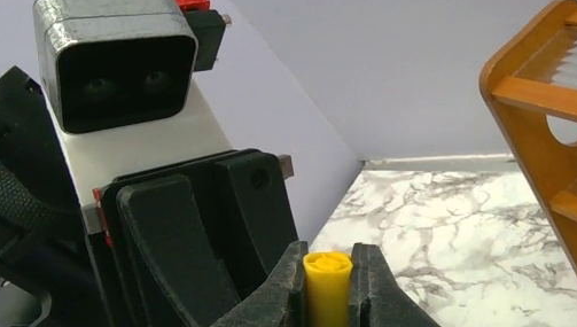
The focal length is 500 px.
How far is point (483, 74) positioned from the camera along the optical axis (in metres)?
0.37

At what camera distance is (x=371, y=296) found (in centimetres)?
9.7

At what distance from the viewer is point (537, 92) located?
1.093 ft

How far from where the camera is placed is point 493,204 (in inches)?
26.88

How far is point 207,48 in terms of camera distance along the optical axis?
0.617 feet

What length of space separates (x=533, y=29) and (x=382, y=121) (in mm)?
517

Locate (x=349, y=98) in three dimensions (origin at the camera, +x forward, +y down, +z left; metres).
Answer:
(0.893, -0.117, -0.111)

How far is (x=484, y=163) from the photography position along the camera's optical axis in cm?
75.9

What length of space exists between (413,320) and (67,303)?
0.22 meters

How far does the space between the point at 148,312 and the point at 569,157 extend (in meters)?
0.39

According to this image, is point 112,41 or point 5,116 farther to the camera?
point 5,116

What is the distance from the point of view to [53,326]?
24.5 cm

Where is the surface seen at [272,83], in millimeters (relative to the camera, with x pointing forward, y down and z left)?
(925, -145, 26)

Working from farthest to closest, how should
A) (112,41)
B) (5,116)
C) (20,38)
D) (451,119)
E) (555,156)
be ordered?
(451,119) → (20,38) → (555,156) → (5,116) → (112,41)

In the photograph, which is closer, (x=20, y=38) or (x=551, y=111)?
(x=551, y=111)

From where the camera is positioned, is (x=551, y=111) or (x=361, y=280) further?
(x=551, y=111)

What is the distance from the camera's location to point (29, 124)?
0.23 meters

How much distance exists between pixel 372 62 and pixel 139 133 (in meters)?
0.64

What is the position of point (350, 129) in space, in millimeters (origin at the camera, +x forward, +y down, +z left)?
(970, -67, -123)

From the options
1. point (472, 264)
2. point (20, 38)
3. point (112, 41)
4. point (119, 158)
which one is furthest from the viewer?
point (20, 38)

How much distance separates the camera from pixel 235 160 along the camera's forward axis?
7.12 inches

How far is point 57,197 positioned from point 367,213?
0.68 metres

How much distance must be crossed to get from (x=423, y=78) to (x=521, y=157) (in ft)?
1.17
